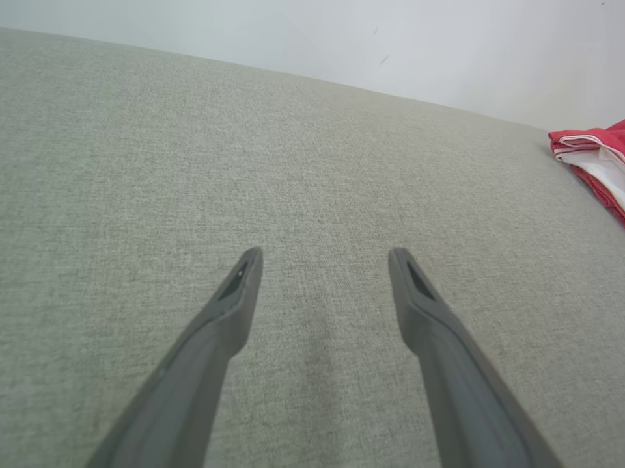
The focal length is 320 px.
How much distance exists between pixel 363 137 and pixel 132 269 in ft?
0.620

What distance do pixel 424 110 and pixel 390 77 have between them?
224 millimetres

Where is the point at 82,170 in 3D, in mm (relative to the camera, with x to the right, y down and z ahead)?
(-110, -30, 151)

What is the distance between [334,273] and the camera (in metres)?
0.151

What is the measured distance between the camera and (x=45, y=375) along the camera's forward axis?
0.322ft

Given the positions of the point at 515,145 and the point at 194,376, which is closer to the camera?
the point at 194,376

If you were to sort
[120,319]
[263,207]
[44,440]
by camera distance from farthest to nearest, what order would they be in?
1. [263,207]
2. [120,319]
3. [44,440]

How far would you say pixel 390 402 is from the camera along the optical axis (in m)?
0.122

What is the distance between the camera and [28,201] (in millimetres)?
133

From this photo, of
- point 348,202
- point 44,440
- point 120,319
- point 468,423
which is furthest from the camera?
point 348,202

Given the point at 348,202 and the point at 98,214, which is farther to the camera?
the point at 348,202

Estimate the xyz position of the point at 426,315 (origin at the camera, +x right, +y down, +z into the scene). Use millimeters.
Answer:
(27, 19, 74)

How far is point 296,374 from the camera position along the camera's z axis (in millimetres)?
119

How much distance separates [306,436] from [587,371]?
0.518 feet

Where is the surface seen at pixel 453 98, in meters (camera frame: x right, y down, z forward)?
(0.270, -0.261, 0.592)

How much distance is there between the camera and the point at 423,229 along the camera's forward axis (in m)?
0.190

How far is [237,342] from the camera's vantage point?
8.2 centimetres

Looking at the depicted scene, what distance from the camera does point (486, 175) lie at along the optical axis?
0.870 feet

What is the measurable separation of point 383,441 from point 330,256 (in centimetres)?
7.9

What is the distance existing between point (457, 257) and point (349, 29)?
42.5 centimetres

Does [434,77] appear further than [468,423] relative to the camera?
Yes

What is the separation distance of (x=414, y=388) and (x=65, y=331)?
0.129 metres

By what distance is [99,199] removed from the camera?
142 millimetres
